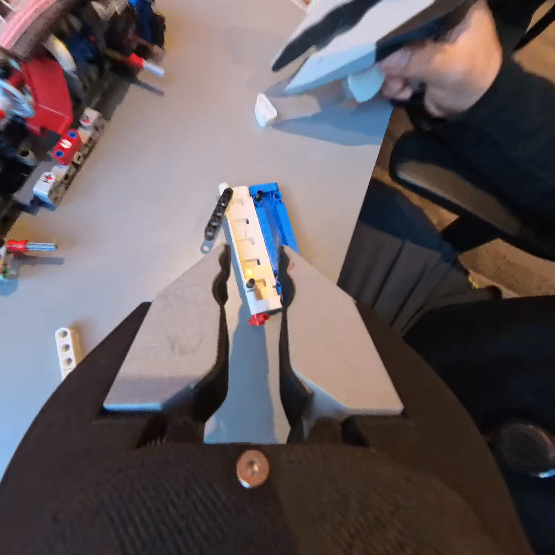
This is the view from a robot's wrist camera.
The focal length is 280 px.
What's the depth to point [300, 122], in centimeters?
Its depth is about 25.2cm.
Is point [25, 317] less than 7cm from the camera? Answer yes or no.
no
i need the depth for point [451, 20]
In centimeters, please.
I'd say 18.3cm.
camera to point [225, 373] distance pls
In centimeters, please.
Around 7.6cm.
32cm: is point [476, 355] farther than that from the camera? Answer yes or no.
no
